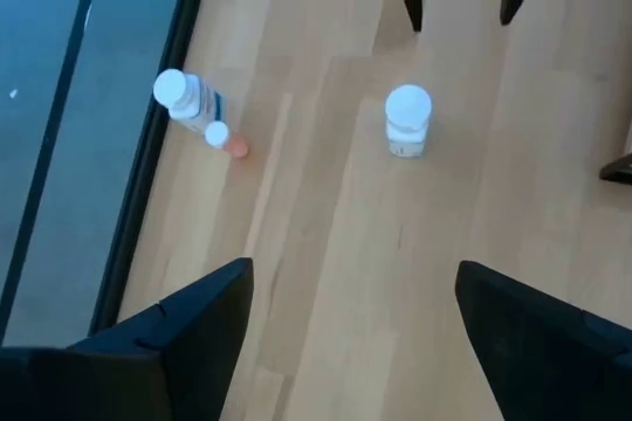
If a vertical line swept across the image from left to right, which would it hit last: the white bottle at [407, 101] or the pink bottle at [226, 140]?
the white bottle
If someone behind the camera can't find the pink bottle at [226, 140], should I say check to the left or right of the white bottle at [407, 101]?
left
